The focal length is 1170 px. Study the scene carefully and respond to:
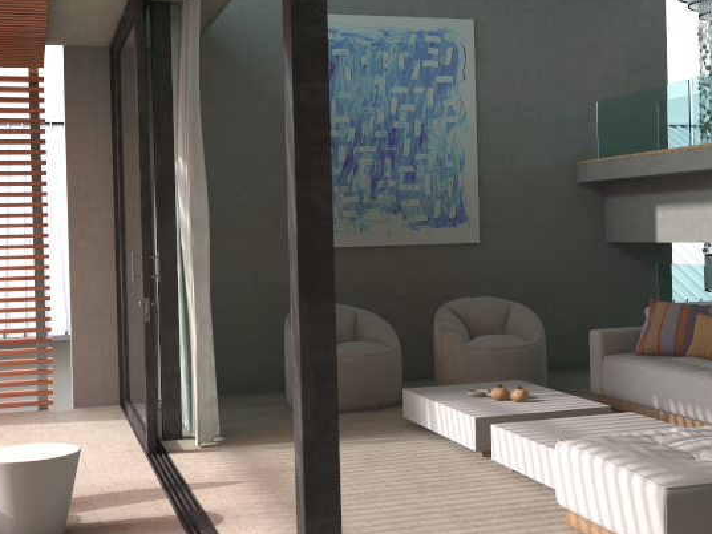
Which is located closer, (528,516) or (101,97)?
(528,516)

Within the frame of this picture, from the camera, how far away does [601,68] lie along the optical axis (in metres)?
11.0

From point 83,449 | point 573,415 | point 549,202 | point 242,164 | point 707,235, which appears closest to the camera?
point 573,415

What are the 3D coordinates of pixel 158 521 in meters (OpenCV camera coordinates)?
(-0.96, 1.24, 5.86)

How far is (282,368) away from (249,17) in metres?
3.04

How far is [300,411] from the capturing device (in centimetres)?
378

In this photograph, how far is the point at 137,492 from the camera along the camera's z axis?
6.56 metres

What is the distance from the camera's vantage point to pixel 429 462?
6.91 m

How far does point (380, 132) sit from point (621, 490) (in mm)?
6188

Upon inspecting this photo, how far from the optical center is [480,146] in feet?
35.2

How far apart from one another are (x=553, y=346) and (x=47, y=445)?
20.0 ft

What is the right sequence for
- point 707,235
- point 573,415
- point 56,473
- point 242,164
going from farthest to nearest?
1. point 242,164
2. point 707,235
3. point 573,415
4. point 56,473

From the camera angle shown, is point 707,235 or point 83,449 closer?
point 83,449

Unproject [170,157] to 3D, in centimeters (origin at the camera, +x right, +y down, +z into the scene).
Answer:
(-124, -74, 800)

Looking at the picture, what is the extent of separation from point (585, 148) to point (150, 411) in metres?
5.31

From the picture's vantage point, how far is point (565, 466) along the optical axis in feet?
17.1

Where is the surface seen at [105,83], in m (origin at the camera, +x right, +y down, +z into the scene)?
(-2.06, -1.52, 9.86)

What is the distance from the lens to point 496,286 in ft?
35.4

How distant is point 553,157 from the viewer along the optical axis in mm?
10920

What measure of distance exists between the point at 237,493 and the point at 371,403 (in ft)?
9.05

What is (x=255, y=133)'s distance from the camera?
33.4 feet

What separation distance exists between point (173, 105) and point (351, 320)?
230cm

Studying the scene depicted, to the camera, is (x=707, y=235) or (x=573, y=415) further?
(x=707, y=235)
